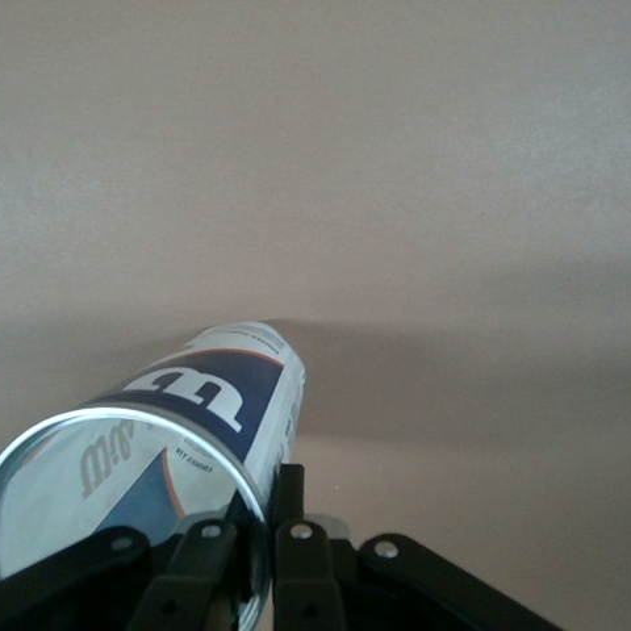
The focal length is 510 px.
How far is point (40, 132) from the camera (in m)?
0.312
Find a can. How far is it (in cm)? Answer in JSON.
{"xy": [155, 456], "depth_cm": 19.9}
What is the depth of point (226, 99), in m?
0.304
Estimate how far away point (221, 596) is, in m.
0.098
